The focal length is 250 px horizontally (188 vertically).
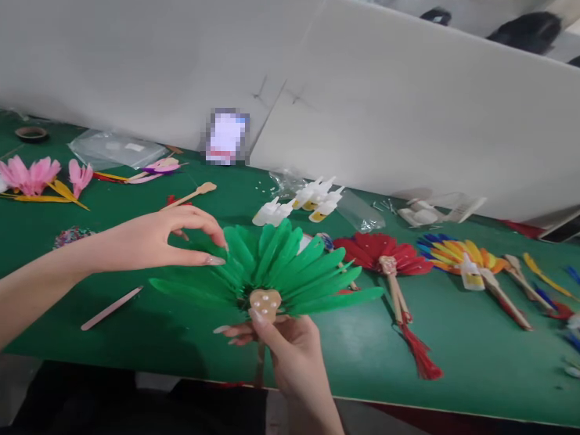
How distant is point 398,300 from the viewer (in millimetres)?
510

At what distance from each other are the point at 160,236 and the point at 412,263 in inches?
20.71

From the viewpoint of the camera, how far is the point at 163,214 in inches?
7.47

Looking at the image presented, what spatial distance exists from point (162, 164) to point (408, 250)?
1.964 feet

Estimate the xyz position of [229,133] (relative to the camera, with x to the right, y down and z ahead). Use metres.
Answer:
(-0.140, -0.258, 0.559)

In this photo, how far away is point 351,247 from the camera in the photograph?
552mm

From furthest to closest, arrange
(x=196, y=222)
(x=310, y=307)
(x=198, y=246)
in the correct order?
(x=310, y=307)
(x=198, y=246)
(x=196, y=222)

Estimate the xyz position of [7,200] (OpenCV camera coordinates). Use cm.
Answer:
(-47.9, -4.0, 32.1)

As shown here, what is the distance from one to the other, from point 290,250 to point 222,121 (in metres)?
0.472

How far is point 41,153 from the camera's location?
0.428 metres

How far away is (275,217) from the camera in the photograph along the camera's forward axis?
0.491 metres

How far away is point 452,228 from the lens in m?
0.823

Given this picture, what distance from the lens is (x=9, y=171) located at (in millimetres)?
334

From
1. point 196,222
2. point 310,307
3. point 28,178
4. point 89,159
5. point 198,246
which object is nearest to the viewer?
point 196,222

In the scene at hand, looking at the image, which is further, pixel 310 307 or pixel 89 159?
pixel 89 159

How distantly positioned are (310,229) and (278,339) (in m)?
0.389

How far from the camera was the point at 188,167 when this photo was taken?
56.2 centimetres

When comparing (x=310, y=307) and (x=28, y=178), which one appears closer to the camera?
(x=310, y=307)

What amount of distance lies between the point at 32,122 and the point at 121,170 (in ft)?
0.943

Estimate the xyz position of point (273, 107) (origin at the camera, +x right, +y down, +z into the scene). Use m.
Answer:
(-0.038, -0.301, 0.523)

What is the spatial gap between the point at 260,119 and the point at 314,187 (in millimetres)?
229

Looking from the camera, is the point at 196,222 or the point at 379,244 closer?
the point at 196,222

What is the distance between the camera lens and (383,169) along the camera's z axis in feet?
2.334
